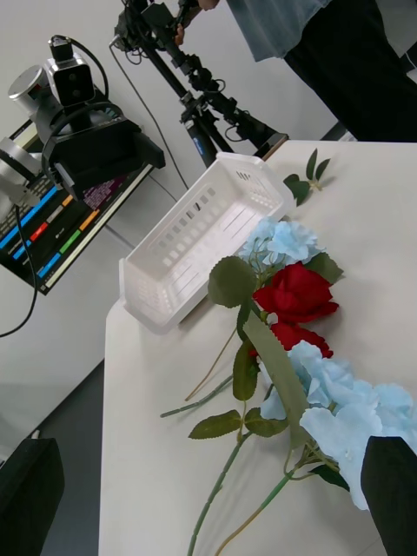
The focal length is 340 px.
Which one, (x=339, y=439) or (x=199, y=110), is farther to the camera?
(x=199, y=110)

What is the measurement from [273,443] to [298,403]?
0.161m

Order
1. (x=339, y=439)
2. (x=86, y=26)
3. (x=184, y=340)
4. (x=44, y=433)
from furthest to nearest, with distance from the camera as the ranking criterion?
1. (x=44, y=433)
2. (x=86, y=26)
3. (x=184, y=340)
4. (x=339, y=439)

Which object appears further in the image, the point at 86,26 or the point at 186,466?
the point at 86,26

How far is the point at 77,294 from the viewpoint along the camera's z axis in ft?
8.109

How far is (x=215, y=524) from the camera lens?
0.356m

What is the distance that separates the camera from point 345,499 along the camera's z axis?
0.935 ft

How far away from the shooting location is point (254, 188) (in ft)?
2.328

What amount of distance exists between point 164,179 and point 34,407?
7.132 feet

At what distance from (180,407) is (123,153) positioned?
370mm

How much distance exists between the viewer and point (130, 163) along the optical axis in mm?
427

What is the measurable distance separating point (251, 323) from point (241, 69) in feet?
7.466

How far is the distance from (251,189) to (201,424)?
0.524 m

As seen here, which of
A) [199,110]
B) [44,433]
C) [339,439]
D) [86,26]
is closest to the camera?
[339,439]

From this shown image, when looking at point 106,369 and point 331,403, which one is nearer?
point 331,403

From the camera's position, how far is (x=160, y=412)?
0.548 meters

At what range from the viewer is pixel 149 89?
2007 mm

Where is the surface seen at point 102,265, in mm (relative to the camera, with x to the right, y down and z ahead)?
(-719, -97, 2411)

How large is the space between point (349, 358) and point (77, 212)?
1.851 metres

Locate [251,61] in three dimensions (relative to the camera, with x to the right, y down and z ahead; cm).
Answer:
(29.3, -134.8, 209.1)

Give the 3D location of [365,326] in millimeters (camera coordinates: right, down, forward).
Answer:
(178, 52, 375)

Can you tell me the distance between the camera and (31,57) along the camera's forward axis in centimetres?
185.5

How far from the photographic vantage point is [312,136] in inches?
93.49
